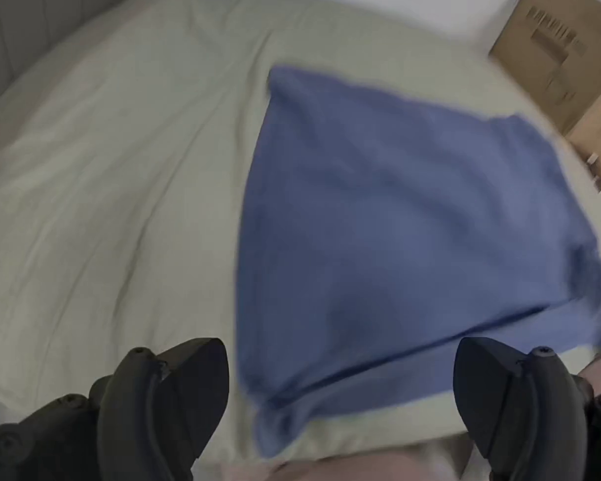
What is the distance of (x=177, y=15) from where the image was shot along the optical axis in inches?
20.53

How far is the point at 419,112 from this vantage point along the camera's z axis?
0.421 m

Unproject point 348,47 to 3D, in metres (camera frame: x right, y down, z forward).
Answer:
(0.097, -0.440, 0.534)

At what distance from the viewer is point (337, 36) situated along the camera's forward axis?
56.5cm

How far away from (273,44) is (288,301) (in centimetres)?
50.6

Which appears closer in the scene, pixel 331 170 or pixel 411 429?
pixel 411 429

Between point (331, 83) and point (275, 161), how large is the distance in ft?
0.702

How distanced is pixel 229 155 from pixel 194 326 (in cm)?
19.1

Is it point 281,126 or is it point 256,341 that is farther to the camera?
point 281,126

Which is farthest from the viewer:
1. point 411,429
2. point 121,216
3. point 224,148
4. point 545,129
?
point 545,129

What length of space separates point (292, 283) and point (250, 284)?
0.037 metres

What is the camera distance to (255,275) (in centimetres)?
25.0

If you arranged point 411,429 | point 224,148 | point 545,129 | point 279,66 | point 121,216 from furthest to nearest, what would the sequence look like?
point 545,129
point 279,66
point 224,148
point 121,216
point 411,429

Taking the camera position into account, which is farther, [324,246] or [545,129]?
[545,129]

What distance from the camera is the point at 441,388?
0.217 m

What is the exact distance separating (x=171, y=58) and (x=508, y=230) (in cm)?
62.1

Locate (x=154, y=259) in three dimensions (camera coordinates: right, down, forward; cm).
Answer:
(-13.6, 1.9, 24.1)

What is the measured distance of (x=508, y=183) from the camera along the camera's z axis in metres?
0.373

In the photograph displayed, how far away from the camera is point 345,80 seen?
0.437 m

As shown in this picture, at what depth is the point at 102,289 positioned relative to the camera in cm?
22.0

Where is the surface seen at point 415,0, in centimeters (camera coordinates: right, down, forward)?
(39.7, -90.0, 72.5)

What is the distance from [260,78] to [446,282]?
1.312 feet

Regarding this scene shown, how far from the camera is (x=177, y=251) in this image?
0.817ft
